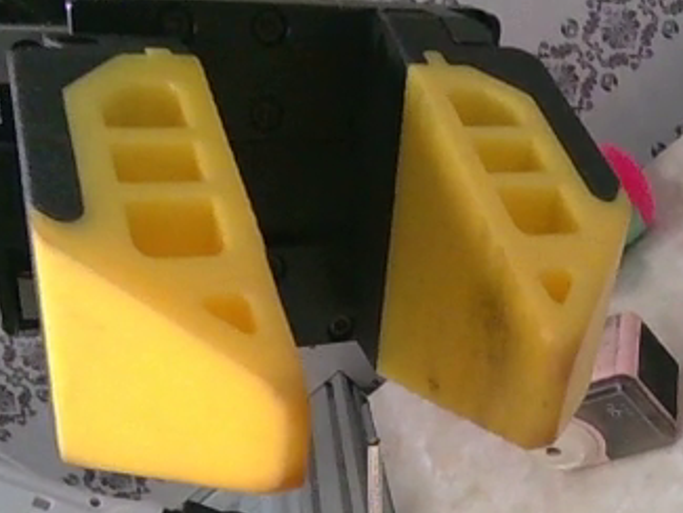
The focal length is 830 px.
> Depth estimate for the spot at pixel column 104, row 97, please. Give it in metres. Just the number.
0.114
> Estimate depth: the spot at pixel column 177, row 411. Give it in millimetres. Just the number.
93
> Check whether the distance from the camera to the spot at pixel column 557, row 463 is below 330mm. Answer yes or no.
no
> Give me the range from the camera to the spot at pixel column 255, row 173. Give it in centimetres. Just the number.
15.7
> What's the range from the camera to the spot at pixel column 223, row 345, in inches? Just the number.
3.5
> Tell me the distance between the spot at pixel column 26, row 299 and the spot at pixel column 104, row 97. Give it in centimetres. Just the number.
6.2
